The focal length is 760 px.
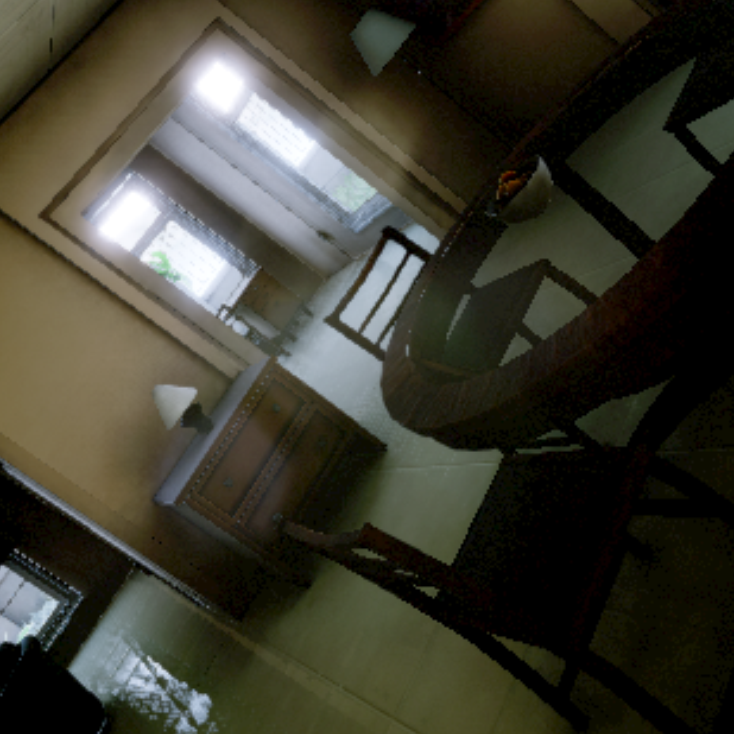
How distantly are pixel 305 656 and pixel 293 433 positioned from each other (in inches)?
41.9

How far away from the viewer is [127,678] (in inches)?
218

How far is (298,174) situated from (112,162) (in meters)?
3.44

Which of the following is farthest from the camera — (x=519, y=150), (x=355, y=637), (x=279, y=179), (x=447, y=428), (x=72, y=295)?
(x=279, y=179)

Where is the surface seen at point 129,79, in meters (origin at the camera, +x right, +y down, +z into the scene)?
(-1.50, -1.81, 4.48)

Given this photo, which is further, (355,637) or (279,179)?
(279,179)

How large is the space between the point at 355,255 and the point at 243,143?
176 cm

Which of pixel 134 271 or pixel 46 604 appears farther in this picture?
pixel 46 604

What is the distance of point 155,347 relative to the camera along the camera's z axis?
4.37 m

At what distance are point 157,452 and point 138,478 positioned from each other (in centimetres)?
18

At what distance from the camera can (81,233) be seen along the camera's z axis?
4262 mm

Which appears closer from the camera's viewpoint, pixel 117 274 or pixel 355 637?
pixel 355 637

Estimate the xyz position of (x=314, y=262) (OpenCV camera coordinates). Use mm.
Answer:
(-670, -1298, 9050)

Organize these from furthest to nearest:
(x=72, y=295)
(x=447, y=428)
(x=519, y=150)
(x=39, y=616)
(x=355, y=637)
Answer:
(x=39, y=616) → (x=72, y=295) → (x=355, y=637) → (x=519, y=150) → (x=447, y=428)

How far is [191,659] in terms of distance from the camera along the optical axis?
4.66 m

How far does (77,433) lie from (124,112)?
1.96m

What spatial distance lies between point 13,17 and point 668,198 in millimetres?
3107

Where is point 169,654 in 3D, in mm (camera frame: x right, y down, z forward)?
(-1317, 1849, 5066)

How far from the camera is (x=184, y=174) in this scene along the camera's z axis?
28.6 feet

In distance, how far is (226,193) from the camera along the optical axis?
28.5 ft

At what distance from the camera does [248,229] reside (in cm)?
897

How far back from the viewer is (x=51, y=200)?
13.7 ft

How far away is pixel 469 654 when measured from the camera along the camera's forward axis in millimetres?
2519
